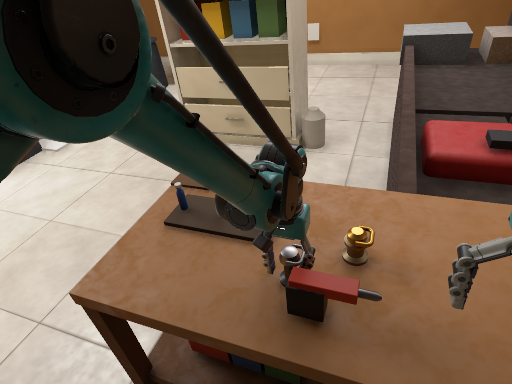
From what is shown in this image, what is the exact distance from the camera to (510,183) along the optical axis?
107.0cm

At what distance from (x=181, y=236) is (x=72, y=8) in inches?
29.69

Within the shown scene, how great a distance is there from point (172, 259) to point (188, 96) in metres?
2.19

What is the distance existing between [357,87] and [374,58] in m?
0.86

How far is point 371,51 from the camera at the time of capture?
420.1 cm

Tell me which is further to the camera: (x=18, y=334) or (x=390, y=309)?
(x=18, y=334)

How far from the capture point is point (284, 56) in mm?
2669

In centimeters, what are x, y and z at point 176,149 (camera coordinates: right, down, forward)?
(-6.2, -3.3, 25.8)

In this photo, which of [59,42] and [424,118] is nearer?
[59,42]

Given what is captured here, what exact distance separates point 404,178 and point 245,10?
1871 millimetres

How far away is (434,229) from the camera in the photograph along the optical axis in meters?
0.78

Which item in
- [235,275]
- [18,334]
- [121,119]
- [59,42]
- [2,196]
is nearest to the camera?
[59,42]

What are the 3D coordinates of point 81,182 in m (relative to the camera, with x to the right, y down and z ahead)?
(-1.355, -0.074, 2.573)

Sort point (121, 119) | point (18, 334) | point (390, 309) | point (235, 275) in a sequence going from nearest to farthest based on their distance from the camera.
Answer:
1. point (121, 119)
2. point (390, 309)
3. point (235, 275)
4. point (18, 334)

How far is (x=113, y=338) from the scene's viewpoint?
82.8cm

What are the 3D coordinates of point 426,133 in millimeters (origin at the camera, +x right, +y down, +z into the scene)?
(644, -221, 1251)

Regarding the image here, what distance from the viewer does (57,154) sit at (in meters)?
3.03

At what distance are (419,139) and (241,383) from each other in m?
1.13

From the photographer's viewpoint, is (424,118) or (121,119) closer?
(121,119)

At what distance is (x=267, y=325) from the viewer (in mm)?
628

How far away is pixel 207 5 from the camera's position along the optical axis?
2.36 metres

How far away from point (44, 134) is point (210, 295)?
23.38 inches

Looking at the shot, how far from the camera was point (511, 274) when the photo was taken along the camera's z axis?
662 mm
